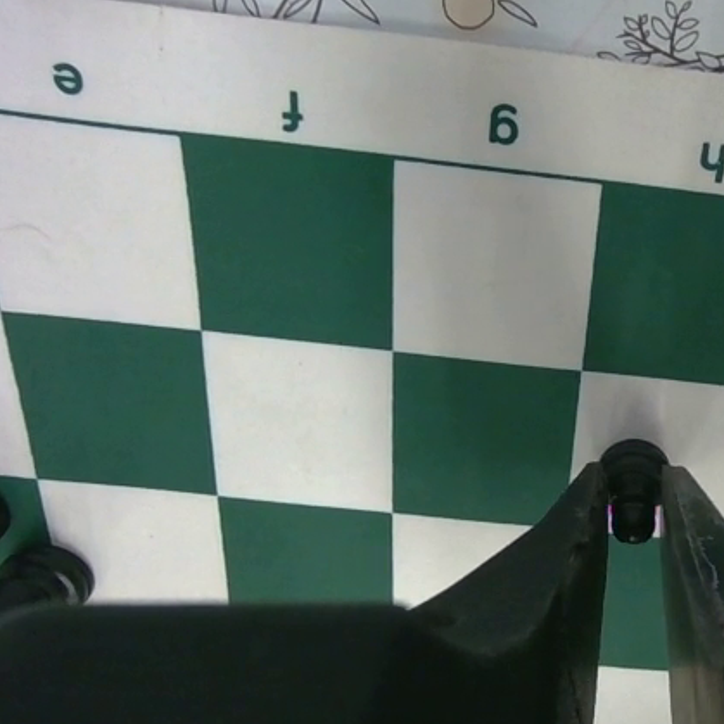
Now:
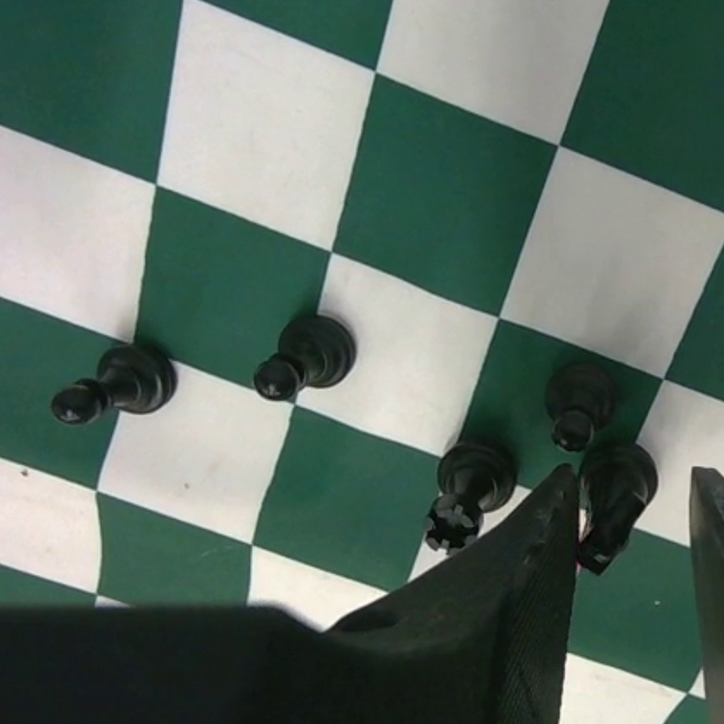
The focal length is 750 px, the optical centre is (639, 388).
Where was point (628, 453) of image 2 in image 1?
[42, 558]
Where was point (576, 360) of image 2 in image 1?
out of view
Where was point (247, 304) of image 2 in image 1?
out of view
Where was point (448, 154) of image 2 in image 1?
out of view
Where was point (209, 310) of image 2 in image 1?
out of view
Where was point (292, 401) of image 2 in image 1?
out of view
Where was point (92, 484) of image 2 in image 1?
out of view
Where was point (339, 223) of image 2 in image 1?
out of view
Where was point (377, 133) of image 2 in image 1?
out of view
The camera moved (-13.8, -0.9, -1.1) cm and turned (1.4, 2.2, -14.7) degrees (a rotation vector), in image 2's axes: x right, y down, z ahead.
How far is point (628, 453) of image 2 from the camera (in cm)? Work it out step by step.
Same point in image 1: (42, 558)
Lens distortion: too large to triangulate
Depth by eye ≈ 16.3 cm
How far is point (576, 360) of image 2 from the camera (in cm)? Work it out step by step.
Same point in image 1: out of view, so can't triangulate
Depth by eye ≈ 16.0 cm
